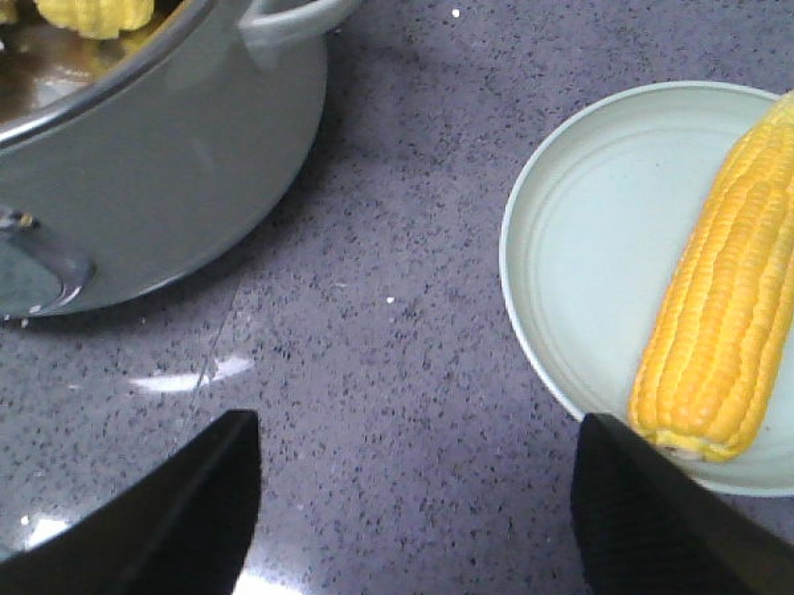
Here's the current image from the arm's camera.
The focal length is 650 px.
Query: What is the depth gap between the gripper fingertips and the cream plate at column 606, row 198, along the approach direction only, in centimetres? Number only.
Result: 21.6
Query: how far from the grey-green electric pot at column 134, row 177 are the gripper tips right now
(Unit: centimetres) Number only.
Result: 15.8
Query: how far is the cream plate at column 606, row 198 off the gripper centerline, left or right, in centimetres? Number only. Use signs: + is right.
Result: +9.2
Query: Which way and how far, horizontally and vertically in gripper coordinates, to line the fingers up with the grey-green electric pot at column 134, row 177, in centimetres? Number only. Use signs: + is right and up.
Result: -9.7, +2.9
